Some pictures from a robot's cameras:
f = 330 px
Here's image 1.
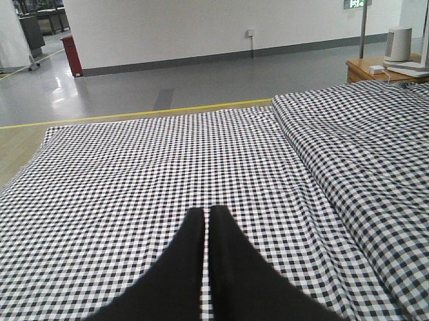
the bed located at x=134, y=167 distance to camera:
1115 mm.
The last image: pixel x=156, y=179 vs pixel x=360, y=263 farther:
Pixel x=156, y=179.
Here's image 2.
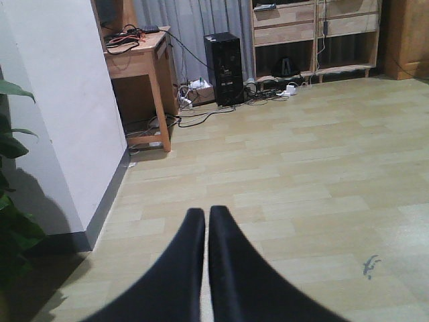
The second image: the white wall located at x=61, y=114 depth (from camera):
1385 mm.
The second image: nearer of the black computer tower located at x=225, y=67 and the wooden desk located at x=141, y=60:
The wooden desk.
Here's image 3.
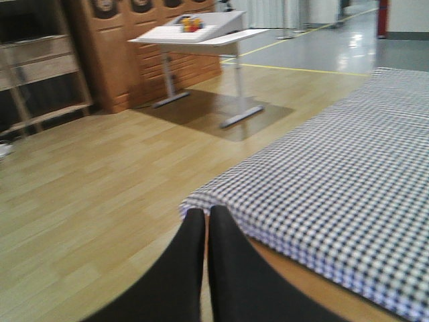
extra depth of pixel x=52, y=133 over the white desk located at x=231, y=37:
516 mm.
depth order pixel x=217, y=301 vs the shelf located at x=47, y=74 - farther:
The shelf located at x=47, y=74.
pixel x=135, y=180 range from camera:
2100 mm.
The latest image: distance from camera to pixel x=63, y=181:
2200 mm.
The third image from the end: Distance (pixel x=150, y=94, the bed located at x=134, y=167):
2576 mm.
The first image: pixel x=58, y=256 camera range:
775 mm.
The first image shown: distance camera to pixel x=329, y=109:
1198 mm.
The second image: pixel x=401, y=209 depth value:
1508 mm.
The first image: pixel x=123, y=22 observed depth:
4301 mm.
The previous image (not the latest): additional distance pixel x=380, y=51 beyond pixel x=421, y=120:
1045 mm.
